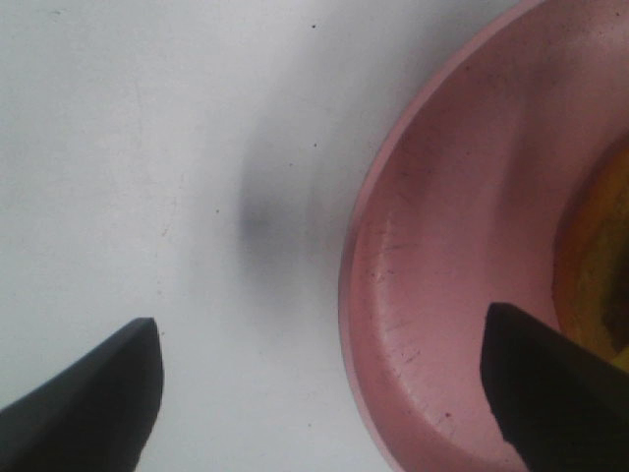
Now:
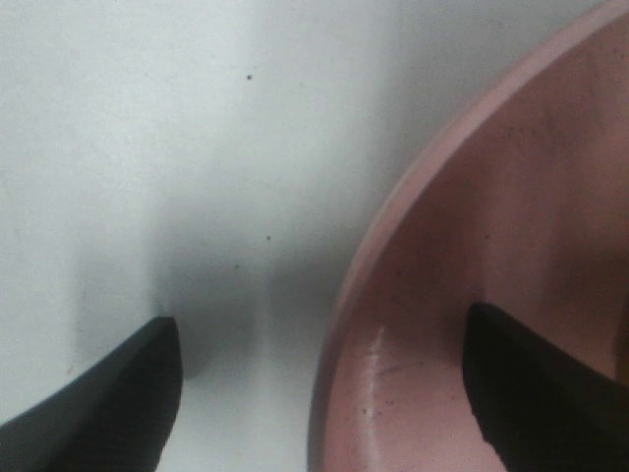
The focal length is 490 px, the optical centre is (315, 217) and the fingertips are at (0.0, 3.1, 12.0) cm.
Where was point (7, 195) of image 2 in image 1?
[137, 97]
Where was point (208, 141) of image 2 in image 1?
[280, 71]
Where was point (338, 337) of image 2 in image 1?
[357, 224]
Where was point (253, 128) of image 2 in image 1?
[312, 63]
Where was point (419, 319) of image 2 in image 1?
[415, 209]
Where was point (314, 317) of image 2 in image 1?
[342, 206]
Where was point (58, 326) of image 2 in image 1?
[161, 199]
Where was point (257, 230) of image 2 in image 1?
[308, 139]
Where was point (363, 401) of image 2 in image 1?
[373, 267]
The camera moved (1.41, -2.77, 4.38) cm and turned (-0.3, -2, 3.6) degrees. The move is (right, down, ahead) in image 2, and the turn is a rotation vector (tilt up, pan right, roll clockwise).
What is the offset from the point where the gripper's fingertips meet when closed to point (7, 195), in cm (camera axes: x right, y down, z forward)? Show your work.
Match in image 1: (137, 97)
Lens distortion: small
With the camera's turn undone = (137, 97) rotated by (0.3, 2, -3.6) degrees = (149, 107)
Parallax in x = 149 - 7 = 142 px
Pixels from centre = 149 - 315 = -166 px
Depth = (focal length · move right - pixels from centre · move ahead) / parallax = (490 · 1.41 - (-166) · 4.38) / 142 = (690.9 - (-727.08)) / 142 = 1417.98 / 142 = 10.0 cm
Right of the camera = (x - centre x) · depth / focal length = (7 - 315) · 10.0 / 490 = -6.3 cm
Down from the camera = (y - centre y) · depth / focal length = (195 - 217) · 10.0 / 490 = -0.4 cm
From the fingertips = (right, down, depth) - fingertips = (-6.3, -0.4, 10.0) - (0.0, 3.1, 12.0) = (-6.3, -3.5, -2.0) cm
Between the fingers? no
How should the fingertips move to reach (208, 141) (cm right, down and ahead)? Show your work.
Match in image 1: (280, 71)
Lens distortion: small
With the camera's turn undone = (280, 71) rotated by (0.3, 2, -3.6) degrees = (288, 70)
Parallax in x = 288 - 208 = 80 px
Pixels from centre = 288 - 315 = -27 px
Depth = (focal length · move right - pixels from centre · move ahead) / parallax = (490 · 1.41 - (-27) · 4.38) / 80 = (690.9 - (-118.26)) / 80 = 809.16 / 80 = 10.1 cm
Right of the camera = (x - centre x) · depth / focal length = (208 - 315) · 10.1 / 490 = -2.2 cm
Down from the camera = (y - centre y) · depth / focal length = (141 - 217) · 10.1 / 490 = -1.6 cm
From the fingertips = (right, down, depth) - fingertips = (-2.2, -1.6, 10.1) - (0.0, 3.1, 12.0) = (-2.2, -4.7, -1.9) cm
Between the fingers? no
